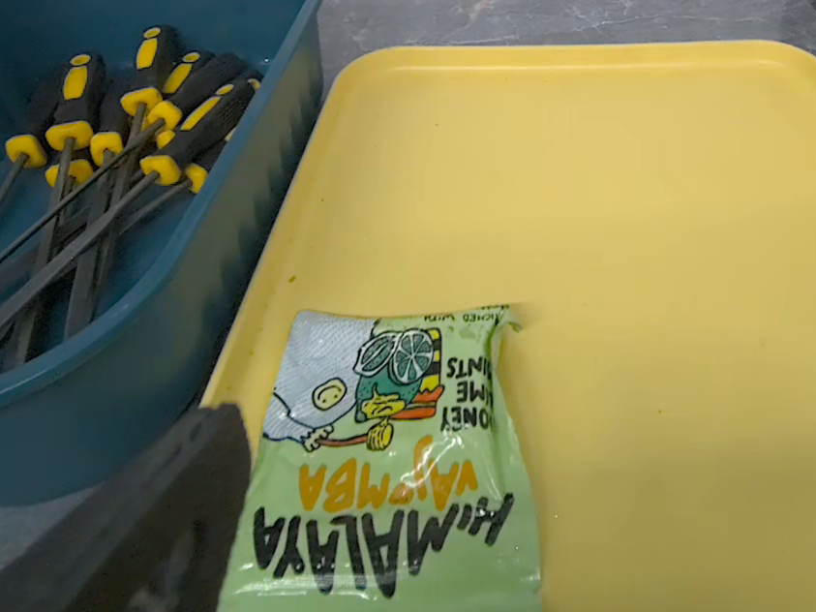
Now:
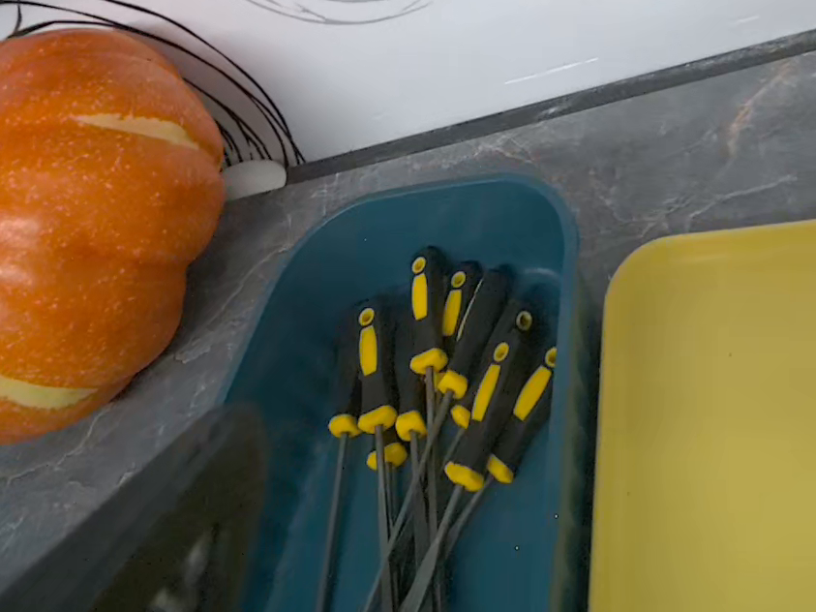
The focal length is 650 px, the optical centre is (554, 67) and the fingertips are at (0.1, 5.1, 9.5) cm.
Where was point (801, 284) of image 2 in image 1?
[504, 85]
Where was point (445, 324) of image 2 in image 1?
[168, 83]
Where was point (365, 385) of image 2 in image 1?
[63, 108]
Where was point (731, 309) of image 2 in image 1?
[448, 98]
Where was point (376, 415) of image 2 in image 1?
[69, 128]
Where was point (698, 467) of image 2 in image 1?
[390, 181]
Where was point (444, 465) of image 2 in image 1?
[141, 163]
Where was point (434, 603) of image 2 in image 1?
[95, 258]
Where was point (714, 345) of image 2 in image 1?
[425, 115]
